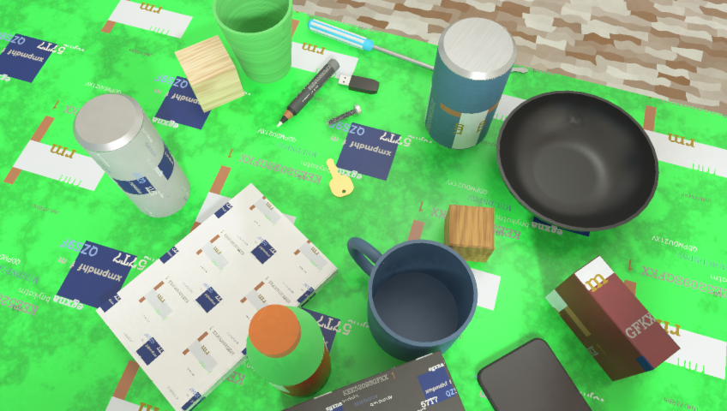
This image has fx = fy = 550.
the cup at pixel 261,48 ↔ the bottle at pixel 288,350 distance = 31.6 centimeters
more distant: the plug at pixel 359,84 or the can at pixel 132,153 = the plug
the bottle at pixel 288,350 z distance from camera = 32.7 centimeters
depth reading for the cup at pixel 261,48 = 52.9 centimeters
